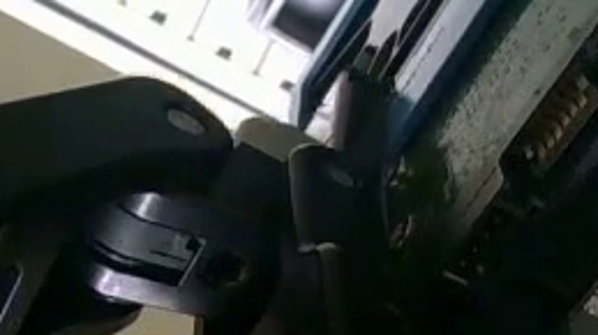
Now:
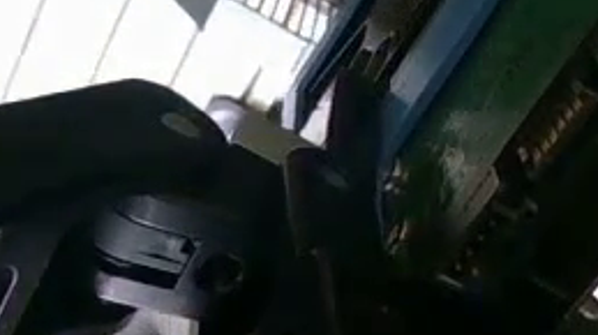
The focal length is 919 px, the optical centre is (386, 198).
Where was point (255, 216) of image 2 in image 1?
on the gripper
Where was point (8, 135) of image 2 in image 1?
on the gripper
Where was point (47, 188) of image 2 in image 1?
on the gripper
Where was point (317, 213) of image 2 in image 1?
on the gripper
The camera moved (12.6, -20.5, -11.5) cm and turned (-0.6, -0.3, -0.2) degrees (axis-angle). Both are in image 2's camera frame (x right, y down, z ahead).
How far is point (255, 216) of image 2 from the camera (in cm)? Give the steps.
Match in image 1: it moves with the camera, so can't triangulate
Depth: about 11.1 cm
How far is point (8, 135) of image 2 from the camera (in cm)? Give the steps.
Match in image 1: it moves with the camera, so can't triangulate
Depth: about 9.4 cm
